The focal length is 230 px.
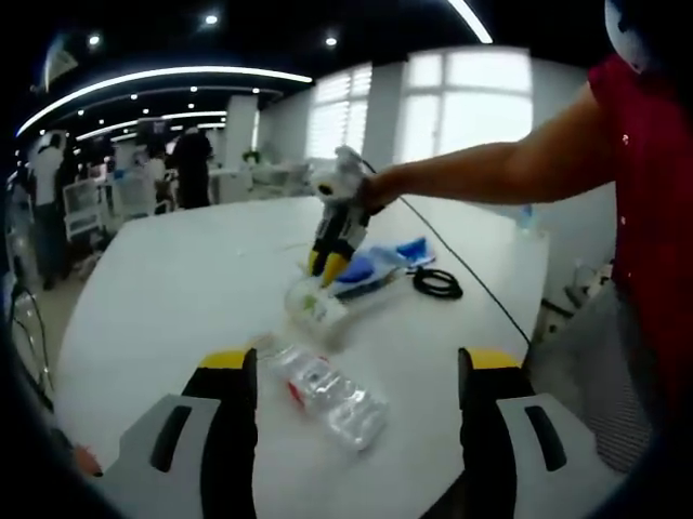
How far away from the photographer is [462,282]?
19.42 inches

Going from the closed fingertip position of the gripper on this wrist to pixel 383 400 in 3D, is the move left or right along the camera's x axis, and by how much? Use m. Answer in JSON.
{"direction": "right", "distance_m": 0.034}

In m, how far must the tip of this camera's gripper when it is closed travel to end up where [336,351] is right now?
0.177

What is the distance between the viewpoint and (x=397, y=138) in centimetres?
276.4

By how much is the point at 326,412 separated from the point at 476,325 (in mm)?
299

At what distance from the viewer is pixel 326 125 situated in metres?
3.730

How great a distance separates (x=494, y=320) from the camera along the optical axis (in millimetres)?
364

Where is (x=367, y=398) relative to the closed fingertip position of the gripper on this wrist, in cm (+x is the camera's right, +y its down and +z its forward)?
(1.4, 8.7, 6.2)

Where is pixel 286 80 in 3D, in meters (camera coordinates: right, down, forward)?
(-1.545, -3.829, 3.881)

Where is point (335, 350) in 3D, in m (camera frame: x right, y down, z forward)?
(-0.027, 0.129, 0.282)

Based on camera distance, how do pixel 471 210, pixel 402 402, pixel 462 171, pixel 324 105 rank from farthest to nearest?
pixel 324 105
pixel 471 210
pixel 462 171
pixel 402 402

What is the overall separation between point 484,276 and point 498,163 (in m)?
0.375

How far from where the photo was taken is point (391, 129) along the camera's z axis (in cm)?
279.7

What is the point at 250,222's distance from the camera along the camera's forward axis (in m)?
0.729

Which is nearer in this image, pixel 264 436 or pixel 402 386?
pixel 264 436

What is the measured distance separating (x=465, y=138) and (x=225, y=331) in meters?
2.698

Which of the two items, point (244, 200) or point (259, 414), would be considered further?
point (244, 200)

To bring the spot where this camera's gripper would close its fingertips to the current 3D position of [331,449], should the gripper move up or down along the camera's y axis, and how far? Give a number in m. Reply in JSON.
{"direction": "down", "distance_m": 0.133}

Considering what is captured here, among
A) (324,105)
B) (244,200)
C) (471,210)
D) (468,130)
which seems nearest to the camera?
(471,210)

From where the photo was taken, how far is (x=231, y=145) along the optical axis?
4.528 meters

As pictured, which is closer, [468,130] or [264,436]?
[264,436]

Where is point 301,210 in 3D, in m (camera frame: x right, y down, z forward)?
(-0.227, -0.178, 0.934)

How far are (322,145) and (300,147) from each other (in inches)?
30.05

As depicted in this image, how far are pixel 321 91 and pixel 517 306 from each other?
15.550 ft

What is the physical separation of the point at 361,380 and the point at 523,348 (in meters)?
0.282

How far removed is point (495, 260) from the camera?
0.657 meters

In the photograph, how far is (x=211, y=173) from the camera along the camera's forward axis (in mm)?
2460
